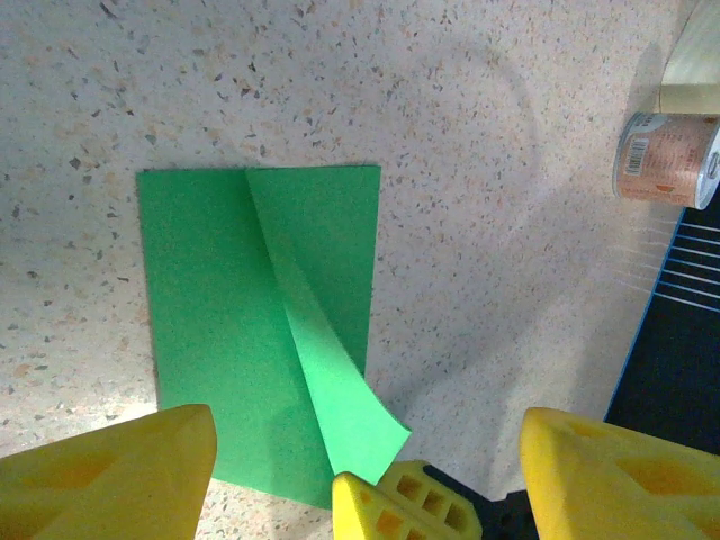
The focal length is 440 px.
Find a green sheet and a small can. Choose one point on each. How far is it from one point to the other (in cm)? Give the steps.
Green sheet: pixel (261, 253), depth: about 15.1 cm
Small can: pixel (668, 152), depth: about 34.0 cm
Gap in the image plane: about 28.9 cm
Depth gap = 34.0 - 15.1 = 18.9 cm
Distance = sqrt(gap in the image plane^2 + depth gap^2) = sqrt(28.9^2 + 18.9^2) = 34.5 cm
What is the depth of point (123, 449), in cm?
7.1
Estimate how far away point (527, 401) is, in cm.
38.1
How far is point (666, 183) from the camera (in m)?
0.347
